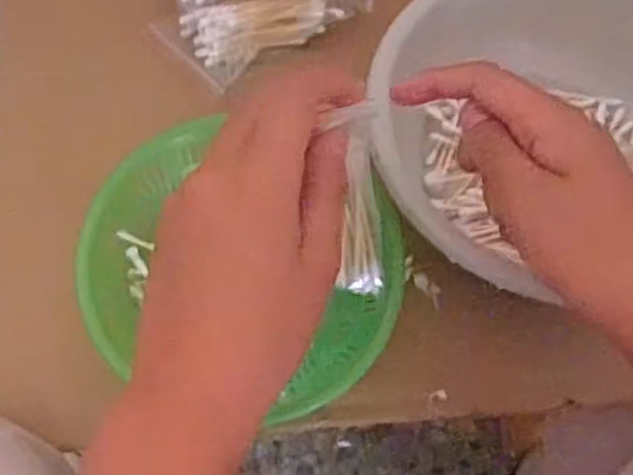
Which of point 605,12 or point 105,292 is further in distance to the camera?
point 605,12

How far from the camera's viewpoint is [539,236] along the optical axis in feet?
1.005

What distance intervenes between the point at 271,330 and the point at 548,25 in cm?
27.8

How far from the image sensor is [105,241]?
15.30 inches

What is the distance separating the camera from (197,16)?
1.540 ft

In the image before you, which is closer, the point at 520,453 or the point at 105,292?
the point at 105,292

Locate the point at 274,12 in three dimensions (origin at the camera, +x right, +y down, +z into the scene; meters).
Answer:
(-0.025, -0.134, 0.467)

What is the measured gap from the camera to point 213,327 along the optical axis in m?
0.286

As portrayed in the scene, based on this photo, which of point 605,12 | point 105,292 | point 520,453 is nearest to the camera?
point 105,292

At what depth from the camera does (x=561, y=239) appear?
0.992 feet

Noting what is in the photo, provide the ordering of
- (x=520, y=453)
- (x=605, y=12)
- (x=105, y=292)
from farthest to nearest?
(x=520, y=453), (x=605, y=12), (x=105, y=292)

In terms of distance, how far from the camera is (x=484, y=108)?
1.104 feet

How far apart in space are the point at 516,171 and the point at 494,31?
176 mm

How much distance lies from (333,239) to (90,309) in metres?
0.143

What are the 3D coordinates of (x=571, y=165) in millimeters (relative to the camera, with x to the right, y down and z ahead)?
(96, -27, 307)

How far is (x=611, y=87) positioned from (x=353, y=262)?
205mm

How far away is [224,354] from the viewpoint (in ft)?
0.935

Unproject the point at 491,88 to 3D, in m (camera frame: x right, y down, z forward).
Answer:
(0.072, -0.062, 0.333)

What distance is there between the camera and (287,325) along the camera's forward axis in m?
0.291

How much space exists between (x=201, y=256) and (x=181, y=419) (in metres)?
0.059

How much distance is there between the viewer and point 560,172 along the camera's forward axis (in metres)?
0.307

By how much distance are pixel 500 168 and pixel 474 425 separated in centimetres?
58.8
